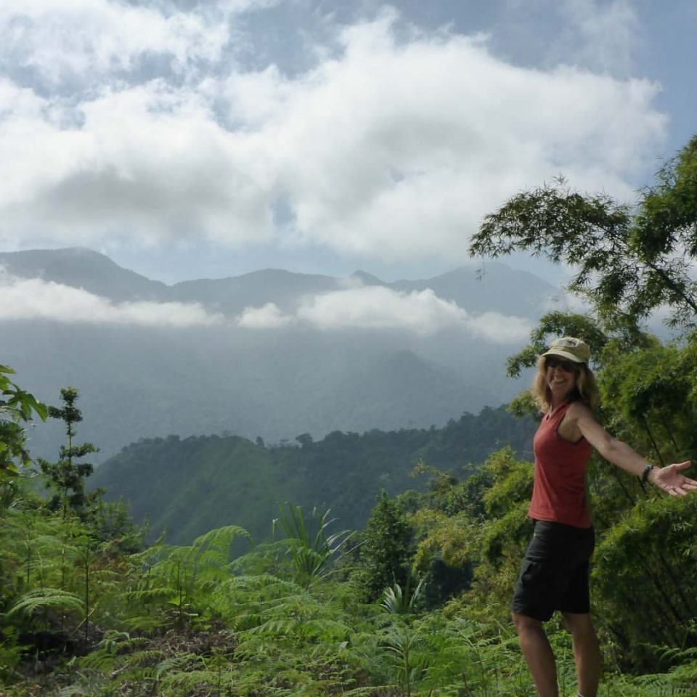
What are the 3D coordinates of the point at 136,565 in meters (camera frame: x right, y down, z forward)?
(-1.43, 1.46, 4.71)

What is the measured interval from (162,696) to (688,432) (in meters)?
5.19

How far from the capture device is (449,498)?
88.9ft

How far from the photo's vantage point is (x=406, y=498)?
4088 centimetres

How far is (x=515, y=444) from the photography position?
234ft

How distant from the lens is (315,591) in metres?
4.13

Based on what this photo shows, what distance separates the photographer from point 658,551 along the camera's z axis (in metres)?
5.12

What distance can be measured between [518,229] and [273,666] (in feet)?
20.3

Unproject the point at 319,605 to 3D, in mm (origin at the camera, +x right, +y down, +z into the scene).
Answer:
(-146, 1275, 3475)

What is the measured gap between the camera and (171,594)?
12.8 feet

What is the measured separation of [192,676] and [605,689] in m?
1.81

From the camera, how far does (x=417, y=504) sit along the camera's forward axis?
4331 cm

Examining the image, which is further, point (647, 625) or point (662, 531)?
point (647, 625)

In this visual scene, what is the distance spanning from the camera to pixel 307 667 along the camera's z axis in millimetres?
3131

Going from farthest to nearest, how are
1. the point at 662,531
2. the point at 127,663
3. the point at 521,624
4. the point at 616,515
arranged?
the point at 616,515 → the point at 662,531 → the point at 127,663 → the point at 521,624

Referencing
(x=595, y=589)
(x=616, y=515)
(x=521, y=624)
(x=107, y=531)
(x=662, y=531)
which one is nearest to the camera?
(x=521, y=624)

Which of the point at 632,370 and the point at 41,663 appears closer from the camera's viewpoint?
the point at 41,663

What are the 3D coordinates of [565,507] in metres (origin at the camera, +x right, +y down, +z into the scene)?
(0.78, 0.58, 2.53)

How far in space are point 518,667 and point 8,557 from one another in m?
2.94

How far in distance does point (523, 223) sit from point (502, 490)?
420 cm

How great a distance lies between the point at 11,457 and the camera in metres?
2.82

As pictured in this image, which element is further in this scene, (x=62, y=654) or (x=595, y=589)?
(x=595, y=589)

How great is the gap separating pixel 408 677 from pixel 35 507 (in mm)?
5306
